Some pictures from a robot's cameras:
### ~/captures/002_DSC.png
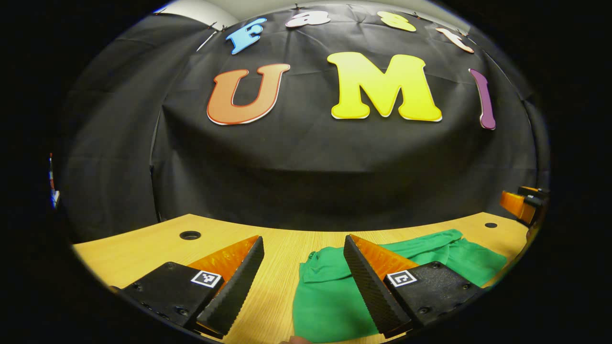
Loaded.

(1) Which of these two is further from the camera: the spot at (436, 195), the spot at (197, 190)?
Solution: spot at (197, 190)
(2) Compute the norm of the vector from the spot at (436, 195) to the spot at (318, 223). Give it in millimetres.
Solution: 381
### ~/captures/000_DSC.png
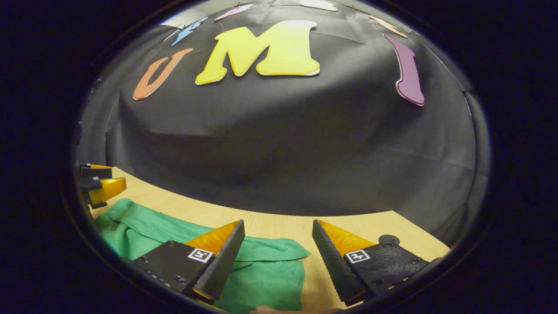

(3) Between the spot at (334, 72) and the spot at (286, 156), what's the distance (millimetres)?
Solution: 247
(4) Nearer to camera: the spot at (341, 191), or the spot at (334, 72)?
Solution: spot at (334, 72)
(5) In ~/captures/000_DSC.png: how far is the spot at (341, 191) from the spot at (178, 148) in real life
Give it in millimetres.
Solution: 439
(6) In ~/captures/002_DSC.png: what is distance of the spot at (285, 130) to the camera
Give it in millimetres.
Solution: 406
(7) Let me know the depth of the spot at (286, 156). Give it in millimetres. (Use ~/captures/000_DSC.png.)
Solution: 293
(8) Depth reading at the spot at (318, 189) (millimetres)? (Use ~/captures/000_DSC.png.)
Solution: 305
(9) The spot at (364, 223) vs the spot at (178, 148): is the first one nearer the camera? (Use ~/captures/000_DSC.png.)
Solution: yes
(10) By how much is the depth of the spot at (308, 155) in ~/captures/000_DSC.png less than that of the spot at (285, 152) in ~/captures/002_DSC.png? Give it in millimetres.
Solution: 117
